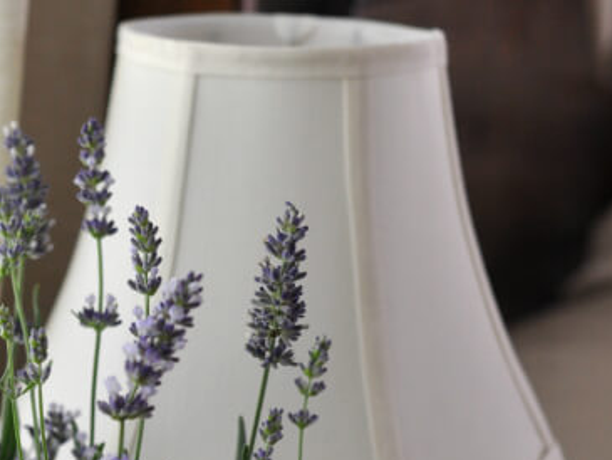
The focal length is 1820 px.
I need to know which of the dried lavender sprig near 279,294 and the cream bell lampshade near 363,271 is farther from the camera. the cream bell lampshade
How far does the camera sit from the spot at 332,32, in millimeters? 991 mm
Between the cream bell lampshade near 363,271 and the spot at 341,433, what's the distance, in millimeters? 77 mm
